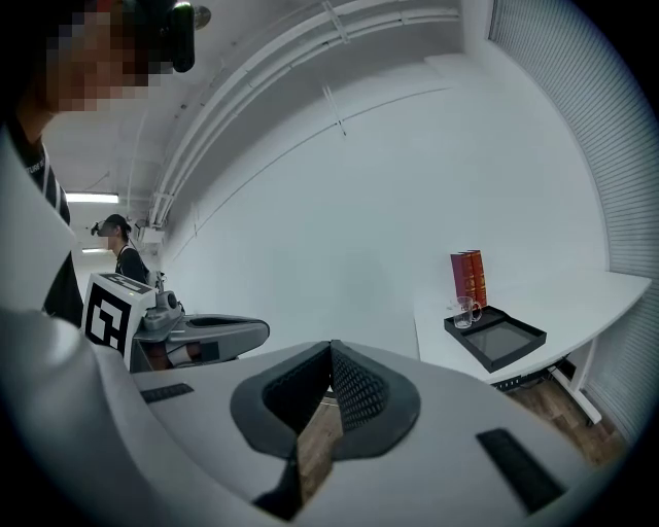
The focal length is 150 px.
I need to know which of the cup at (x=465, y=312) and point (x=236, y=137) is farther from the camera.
point (x=236, y=137)

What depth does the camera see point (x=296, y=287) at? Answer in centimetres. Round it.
~114 centimetres

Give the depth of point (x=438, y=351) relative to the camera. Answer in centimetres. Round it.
~40 centimetres

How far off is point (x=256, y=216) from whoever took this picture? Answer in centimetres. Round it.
~130 centimetres

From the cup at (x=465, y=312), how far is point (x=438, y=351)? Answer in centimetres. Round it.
~18 centimetres

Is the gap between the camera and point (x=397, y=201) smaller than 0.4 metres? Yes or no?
no

